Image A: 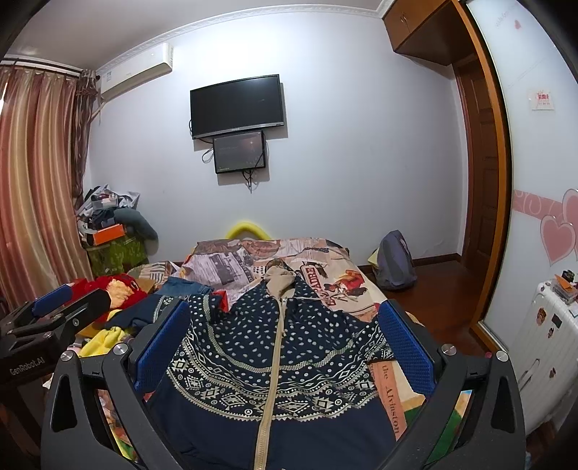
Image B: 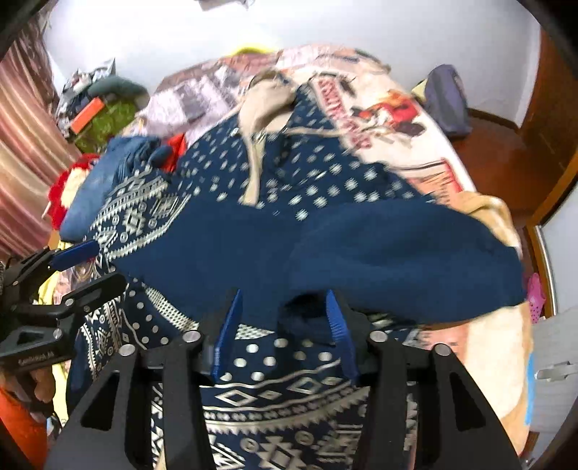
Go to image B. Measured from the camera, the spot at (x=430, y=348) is 0.15 m away.
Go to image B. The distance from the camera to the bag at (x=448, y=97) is 0.80 m.
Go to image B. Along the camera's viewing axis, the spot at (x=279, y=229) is 0.25 m out.
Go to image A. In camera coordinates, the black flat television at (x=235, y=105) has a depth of 1.44 m.
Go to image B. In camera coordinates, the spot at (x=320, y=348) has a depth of 0.17 m.
